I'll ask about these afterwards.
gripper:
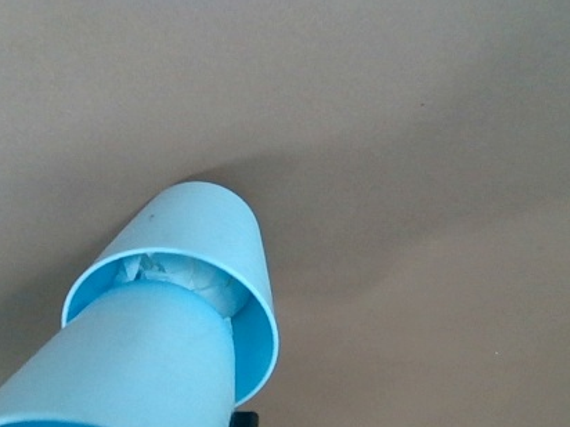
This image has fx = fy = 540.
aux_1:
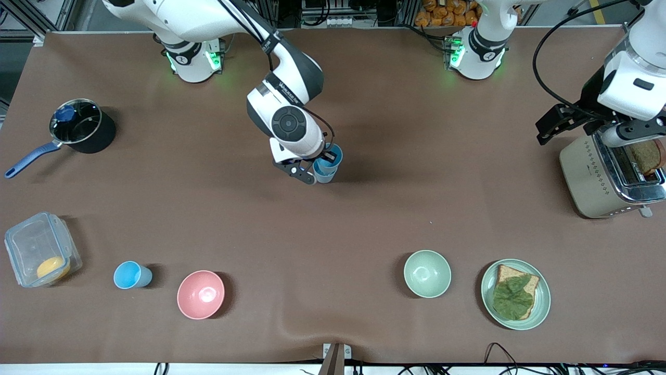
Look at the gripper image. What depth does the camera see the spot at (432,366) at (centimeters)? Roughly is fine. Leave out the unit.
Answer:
30
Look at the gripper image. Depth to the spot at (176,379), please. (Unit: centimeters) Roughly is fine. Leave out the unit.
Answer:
14
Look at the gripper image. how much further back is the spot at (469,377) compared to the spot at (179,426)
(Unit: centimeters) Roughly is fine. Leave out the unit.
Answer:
19
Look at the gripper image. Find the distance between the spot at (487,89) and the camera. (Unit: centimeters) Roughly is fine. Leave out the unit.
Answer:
25
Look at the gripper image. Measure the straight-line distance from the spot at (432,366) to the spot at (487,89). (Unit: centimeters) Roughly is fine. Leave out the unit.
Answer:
15
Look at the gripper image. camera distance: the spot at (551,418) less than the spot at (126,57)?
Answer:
No.
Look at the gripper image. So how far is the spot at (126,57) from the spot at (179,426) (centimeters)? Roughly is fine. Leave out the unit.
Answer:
17
